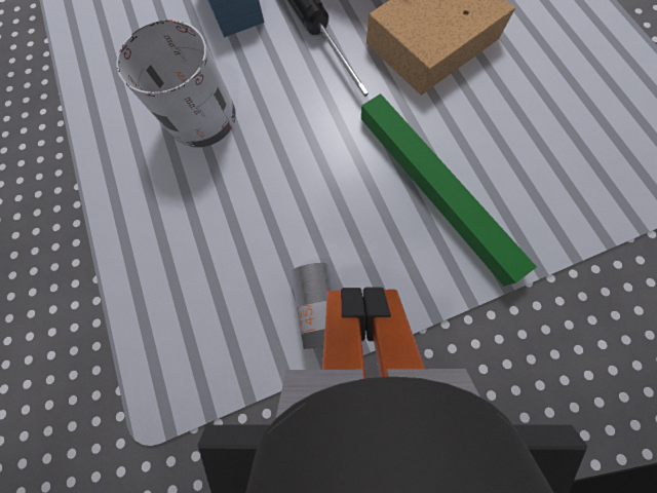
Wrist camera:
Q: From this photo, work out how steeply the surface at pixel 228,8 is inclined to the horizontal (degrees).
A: 90
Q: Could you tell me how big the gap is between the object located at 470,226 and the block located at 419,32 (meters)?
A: 0.03
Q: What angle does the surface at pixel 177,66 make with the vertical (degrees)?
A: 1
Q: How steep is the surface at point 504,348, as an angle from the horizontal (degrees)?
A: 0
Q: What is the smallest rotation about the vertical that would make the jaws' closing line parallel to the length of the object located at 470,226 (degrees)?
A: 56
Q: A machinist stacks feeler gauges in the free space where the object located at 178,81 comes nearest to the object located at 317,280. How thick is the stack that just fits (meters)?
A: 0.13
